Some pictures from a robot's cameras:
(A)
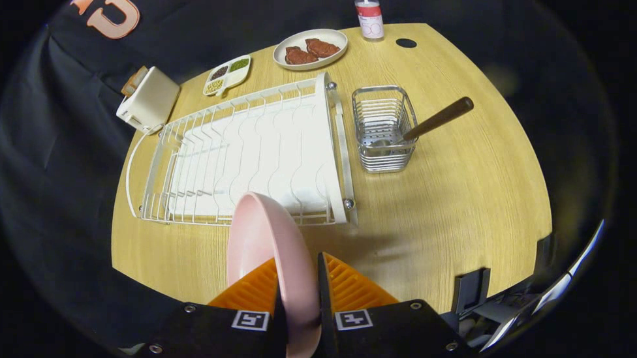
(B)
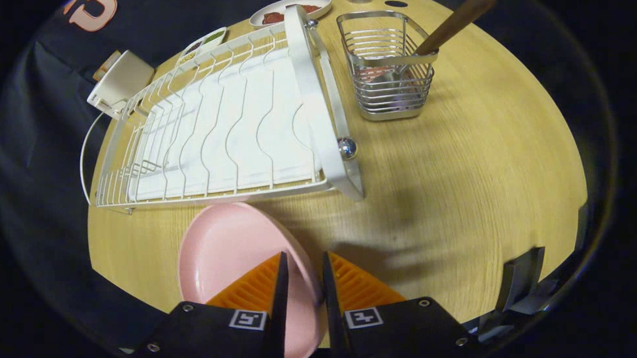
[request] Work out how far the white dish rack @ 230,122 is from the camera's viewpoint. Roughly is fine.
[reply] 256 mm
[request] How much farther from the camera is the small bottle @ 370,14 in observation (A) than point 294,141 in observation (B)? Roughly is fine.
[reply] 100 mm
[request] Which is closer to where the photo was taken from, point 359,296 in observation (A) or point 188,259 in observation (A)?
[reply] point 359,296 in observation (A)
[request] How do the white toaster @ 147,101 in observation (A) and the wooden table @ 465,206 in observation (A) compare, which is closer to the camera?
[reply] the wooden table
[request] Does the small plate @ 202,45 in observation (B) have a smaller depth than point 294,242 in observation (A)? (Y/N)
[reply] N
